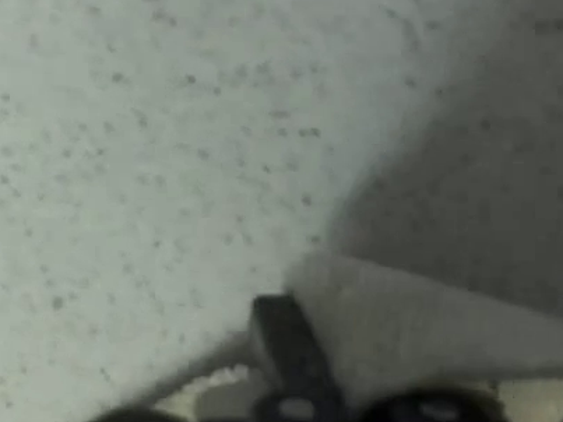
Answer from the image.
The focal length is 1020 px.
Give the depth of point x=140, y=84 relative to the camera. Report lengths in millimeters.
~175 mm
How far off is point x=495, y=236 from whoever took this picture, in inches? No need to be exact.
~7 in
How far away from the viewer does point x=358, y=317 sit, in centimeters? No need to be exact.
~16 cm
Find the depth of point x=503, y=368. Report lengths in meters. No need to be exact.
~0.18 m
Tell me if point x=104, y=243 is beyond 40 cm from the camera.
no
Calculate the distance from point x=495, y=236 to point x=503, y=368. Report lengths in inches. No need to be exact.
~1 in
